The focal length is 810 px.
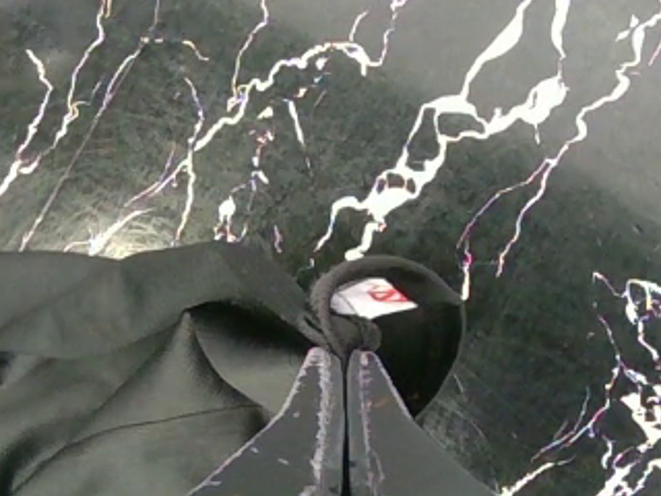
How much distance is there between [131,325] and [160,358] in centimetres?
1.6

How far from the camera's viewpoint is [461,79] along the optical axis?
31.8 cm

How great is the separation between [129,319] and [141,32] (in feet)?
0.408

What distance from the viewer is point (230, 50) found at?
0.334m

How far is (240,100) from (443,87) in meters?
0.082

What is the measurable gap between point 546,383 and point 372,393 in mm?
200

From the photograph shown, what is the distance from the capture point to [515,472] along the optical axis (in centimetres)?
30.0

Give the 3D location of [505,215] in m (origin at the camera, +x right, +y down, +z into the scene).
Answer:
(0.067, -0.012, 0.310)

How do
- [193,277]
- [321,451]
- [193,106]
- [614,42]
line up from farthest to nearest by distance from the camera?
[193,106] → [614,42] → [193,277] → [321,451]

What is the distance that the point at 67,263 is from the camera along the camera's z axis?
12.25 inches

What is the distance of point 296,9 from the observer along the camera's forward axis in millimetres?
332

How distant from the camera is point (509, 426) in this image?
302 mm

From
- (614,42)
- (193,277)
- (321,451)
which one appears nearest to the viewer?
(321,451)

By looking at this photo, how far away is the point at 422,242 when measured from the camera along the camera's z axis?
0.314m

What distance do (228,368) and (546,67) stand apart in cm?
16.7

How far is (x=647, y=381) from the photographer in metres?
0.296

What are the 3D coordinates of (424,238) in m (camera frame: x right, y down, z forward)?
(0.037, -0.004, 0.314)

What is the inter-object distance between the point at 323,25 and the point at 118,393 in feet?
0.541

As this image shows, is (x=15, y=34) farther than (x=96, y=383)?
Yes

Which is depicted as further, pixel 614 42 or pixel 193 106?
pixel 193 106

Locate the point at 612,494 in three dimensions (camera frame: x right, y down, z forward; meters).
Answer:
(0.105, 0.091, 0.294)

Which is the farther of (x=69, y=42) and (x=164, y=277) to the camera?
(x=69, y=42)

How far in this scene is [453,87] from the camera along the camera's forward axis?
0.318 meters
